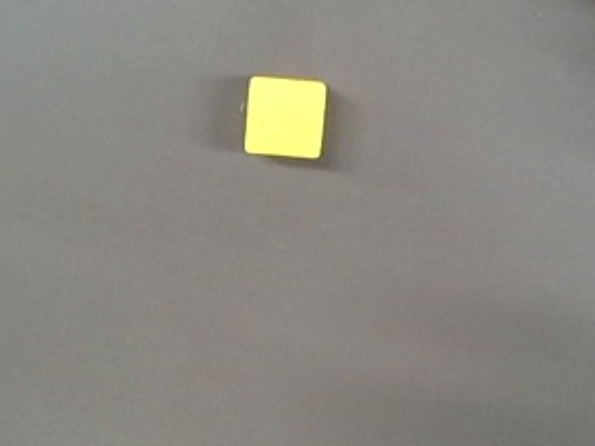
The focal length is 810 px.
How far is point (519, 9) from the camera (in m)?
0.560
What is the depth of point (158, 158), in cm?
57.3
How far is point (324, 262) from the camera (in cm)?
59.1
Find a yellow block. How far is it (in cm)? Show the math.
Position in the image: (285, 106)
Opposite edges: (282, 157), (288, 80)
Apparent span = √((288 − 282)² + (157 − 80)²) = 77 px
Real span ≈ 5.0 cm
Depth = focal length × real span ÷ apparent span = 810 × 5.0 ÷ 77 = 52.6 cm
